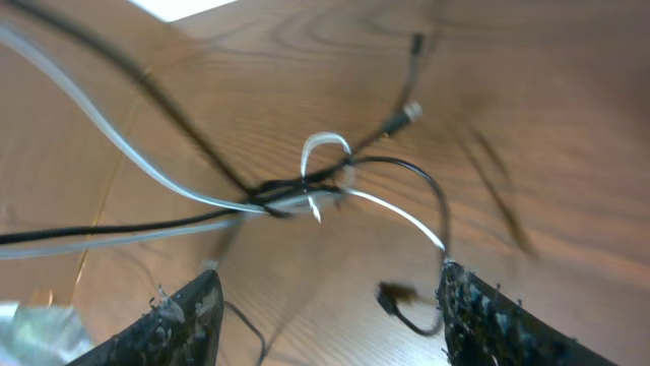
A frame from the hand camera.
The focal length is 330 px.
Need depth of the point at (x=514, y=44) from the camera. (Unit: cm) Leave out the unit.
31.4

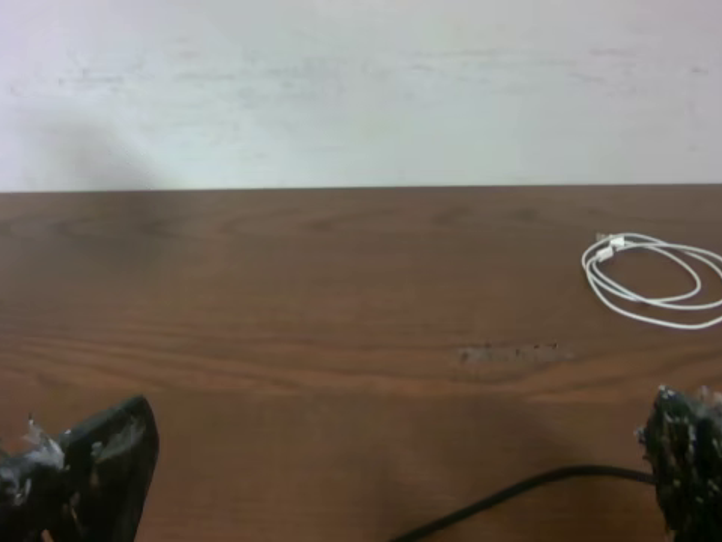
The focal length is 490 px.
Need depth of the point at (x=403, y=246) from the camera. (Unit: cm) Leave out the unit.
49.1

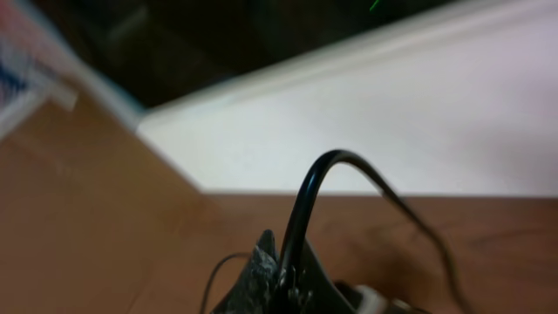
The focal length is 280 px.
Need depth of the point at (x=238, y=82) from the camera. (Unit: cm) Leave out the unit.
67.0

